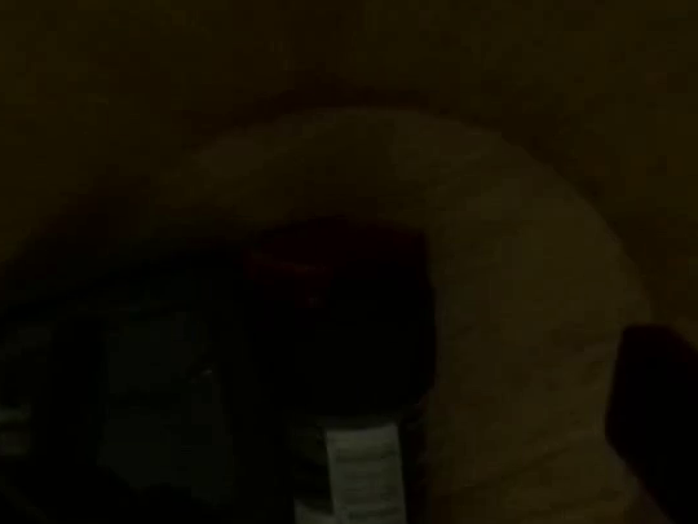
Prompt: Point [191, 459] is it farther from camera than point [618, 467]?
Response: no

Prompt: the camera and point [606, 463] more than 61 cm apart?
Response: no

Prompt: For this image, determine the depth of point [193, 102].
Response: 20.8 cm

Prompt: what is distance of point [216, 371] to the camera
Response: 22.3 cm

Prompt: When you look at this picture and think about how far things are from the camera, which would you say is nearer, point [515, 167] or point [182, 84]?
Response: point [182, 84]

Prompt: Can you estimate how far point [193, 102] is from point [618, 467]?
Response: 14.7 cm

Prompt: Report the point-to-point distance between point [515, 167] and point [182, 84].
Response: 8.6 cm

